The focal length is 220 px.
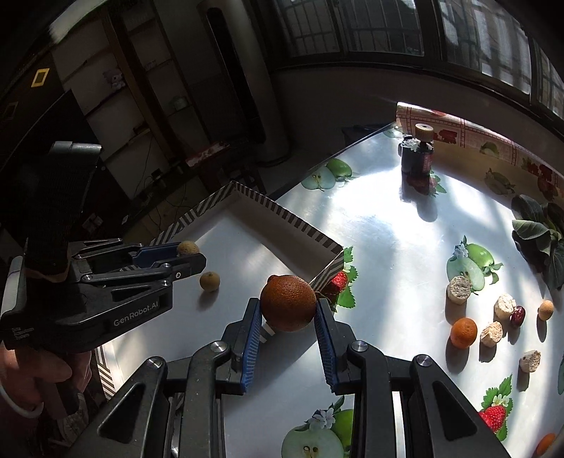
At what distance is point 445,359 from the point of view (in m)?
0.152

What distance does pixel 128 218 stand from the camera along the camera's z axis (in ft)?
4.551

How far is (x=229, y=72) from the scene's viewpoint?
124.9 cm

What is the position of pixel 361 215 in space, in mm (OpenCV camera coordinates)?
(109, -50, 293)

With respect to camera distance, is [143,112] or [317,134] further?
[317,134]

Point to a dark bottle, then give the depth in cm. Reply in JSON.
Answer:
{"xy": [417, 153], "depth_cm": 27.8}

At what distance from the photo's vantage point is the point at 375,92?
1.024 meters

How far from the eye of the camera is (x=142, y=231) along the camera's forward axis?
55.91 inches

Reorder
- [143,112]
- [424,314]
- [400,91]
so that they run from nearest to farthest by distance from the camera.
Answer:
1. [424,314]
2. [400,91]
3. [143,112]

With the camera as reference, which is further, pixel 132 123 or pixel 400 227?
pixel 132 123

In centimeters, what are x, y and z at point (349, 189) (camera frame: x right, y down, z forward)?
(10.5, -9.8, 32.8)

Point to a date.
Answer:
(517, 314)

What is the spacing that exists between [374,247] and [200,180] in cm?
158.8

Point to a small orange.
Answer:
(463, 332)

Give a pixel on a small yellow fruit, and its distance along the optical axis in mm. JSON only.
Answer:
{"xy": [209, 281], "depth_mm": 243}

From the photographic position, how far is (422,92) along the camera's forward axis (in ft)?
2.564

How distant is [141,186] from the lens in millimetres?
1591

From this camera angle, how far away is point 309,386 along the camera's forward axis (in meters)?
0.177

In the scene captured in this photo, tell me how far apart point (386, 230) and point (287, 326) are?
21.6 centimetres

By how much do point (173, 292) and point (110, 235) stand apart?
1628 mm

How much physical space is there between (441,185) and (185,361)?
1.352ft

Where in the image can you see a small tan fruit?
[546, 309]
